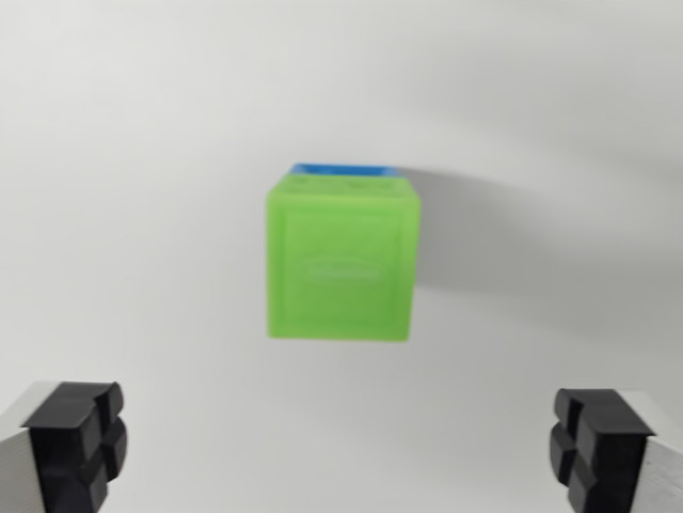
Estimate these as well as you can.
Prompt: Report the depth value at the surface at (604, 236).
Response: Approximately 293 millimetres.

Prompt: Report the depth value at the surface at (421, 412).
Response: Approximately 324 millimetres.

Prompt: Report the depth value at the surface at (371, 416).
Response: Approximately 326 millimetres.

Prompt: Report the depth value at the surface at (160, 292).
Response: Approximately 304 millimetres.

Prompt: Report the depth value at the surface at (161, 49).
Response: Approximately 268 millimetres.

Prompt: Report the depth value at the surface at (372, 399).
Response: Approximately 322 millimetres.

